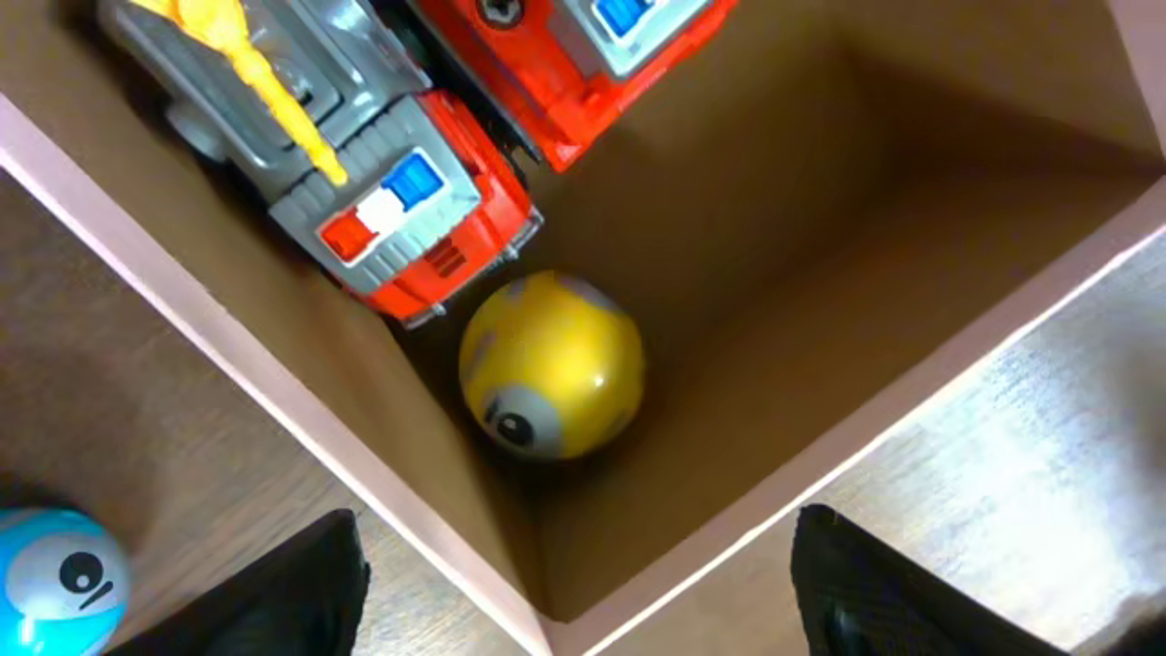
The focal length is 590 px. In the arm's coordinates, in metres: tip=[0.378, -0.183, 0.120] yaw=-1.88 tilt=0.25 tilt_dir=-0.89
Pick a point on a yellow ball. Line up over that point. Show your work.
Yellow ball: pixel (552, 347)
Going straight down, the gripper lands at: (545, 383)
Offset right in the picture ≈ 0.002 m
Offset up in the picture ≈ 0.010 m
Picture right, in the arm's axes = (cos(yaw), sin(yaw)) = (cos(-1.88), sin(-1.88)) = (-0.304, -0.953)
Picture up, in the arm's axes = (-sin(yaw), cos(yaw)) = (0.953, -0.304)
Move = offset right * picture right + offset up * picture up = 0.002 * (-0.304, -0.953) + 0.010 * (0.953, -0.304) = (0.009, -0.005) m
Goal = tip + move = (0.378, -0.183) + (0.009, -0.005) = (0.387, -0.188) m
Length of the move = sqrt(0.009^2 + (-0.005)^2) = 0.010 m
Already lined up (within 0.02 m)? 0.010 < 0.02, so yes
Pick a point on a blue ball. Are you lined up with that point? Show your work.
Blue ball: pixel (62, 558)
Going straight down, the gripper lands at: (545, 383)
Offset right in the picture ≈ -0.150 m
Offset up in the picture ≈ -0.060 m
Picture right, in the arm's axes = (cos(yaw), sin(yaw)) = (cos(-1.88), sin(-1.88)) = (-0.304, -0.953)
Picture up, in the arm's axes = (-sin(yaw), cos(yaw)) = (0.953, -0.304)
Move = offset right * picture right + offset up * picture up = -0.150 * (-0.304, -0.953) + (-0.060) * (0.953, -0.304) = (-0.012, 0.161) m
Goal = tip + move = (0.378, -0.183) + (-0.012, 0.161) = (0.366, -0.022) m
Length of the move = sqrt((-0.012)^2 + 0.161^2) = 0.161 m
Lined up (within 0.02 m)? 0.161 >= 0.02, so no
